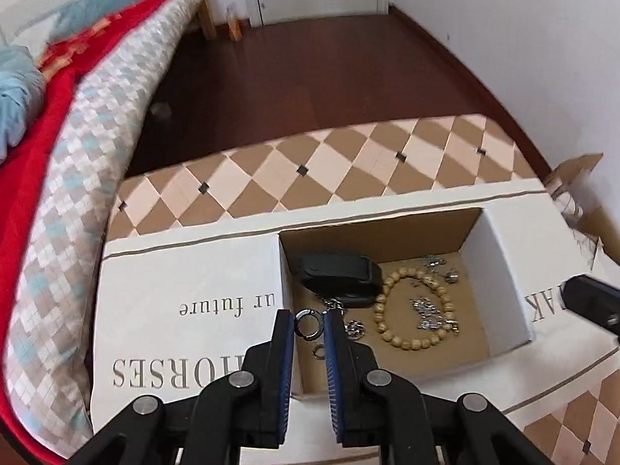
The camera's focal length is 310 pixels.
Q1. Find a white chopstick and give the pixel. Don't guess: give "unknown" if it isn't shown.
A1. unknown

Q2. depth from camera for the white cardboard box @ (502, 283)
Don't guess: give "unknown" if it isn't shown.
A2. The white cardboard box @ (502, 283) sits about 21.3 cm away.

